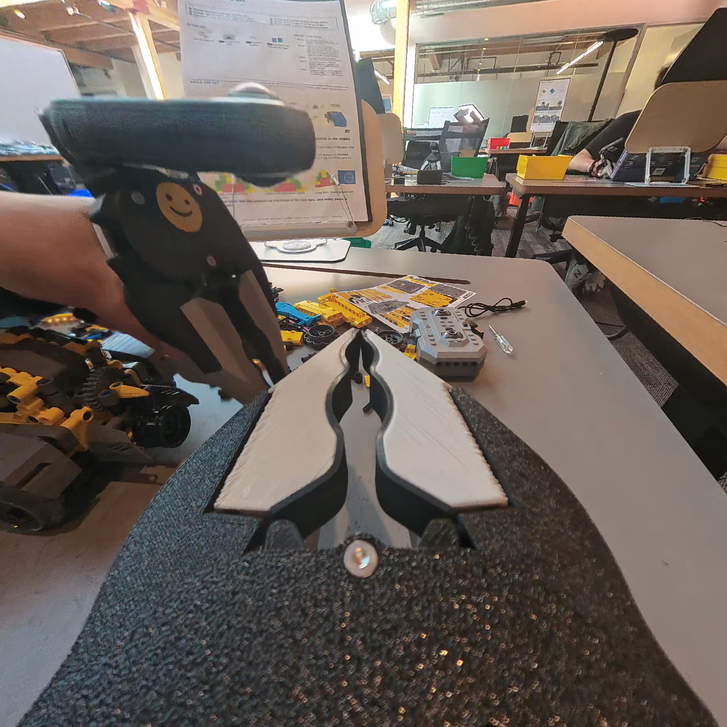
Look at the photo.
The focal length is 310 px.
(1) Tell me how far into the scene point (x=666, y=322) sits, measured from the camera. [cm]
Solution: 27.7 centimetres.
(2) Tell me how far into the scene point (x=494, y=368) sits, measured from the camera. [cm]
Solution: 31.6 centimetres.
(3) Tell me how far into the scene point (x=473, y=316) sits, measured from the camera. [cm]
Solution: 40.7 centimetres.
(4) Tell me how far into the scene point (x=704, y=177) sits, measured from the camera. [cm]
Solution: 154.9 centimetres.
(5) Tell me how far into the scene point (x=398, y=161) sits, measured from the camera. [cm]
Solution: 162.7 centimetres.
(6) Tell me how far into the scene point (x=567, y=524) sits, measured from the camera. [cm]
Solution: 6.1 centimetres.
